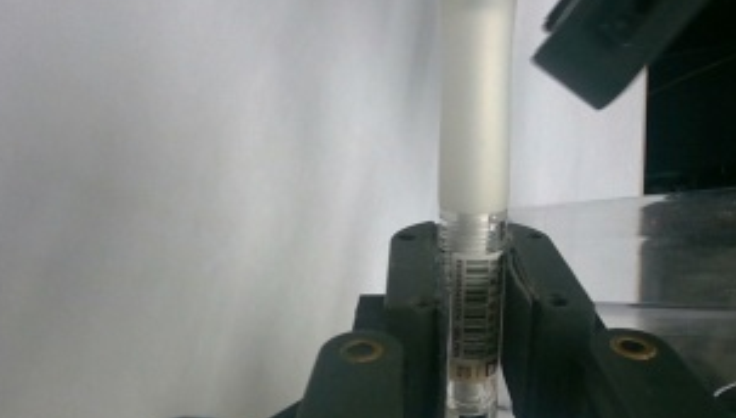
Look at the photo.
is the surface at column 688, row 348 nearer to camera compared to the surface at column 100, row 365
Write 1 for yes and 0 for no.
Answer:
0
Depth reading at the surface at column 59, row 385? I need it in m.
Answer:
0.100 m
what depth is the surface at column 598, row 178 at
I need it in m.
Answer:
0.357 m
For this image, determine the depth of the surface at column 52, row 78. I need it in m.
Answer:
0.106 m
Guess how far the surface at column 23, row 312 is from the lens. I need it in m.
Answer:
0.098 m
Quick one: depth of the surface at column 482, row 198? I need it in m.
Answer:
0.089 m
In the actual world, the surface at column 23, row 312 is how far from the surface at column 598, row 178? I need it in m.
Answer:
0.343 m
